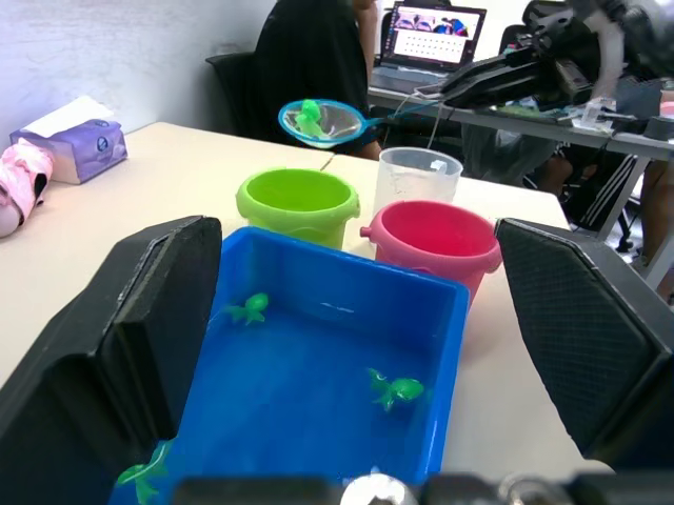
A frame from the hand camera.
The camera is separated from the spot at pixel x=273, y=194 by 42 centimetres.
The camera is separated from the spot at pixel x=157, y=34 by 79 centimetres.
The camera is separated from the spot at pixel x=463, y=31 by 140 centimetres.
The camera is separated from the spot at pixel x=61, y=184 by 56 centimetres.
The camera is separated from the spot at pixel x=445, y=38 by 142 centimetres.
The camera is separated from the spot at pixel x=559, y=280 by 7 centimetres.
